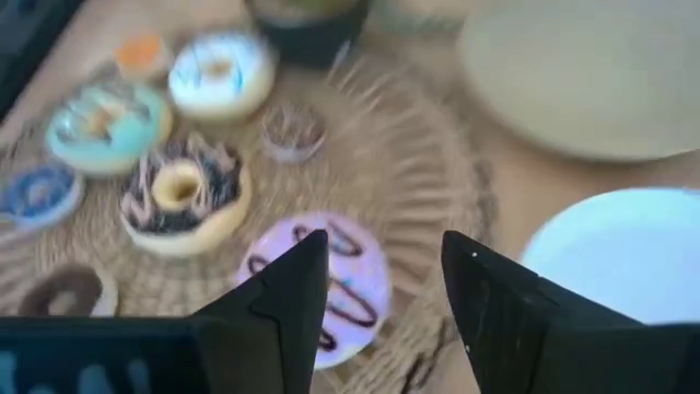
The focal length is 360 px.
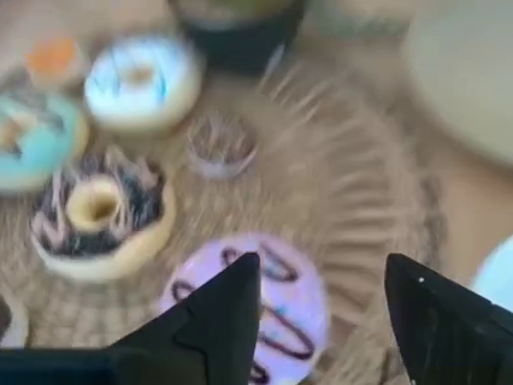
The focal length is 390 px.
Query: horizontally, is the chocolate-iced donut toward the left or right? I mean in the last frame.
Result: left
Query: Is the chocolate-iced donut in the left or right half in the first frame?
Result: left
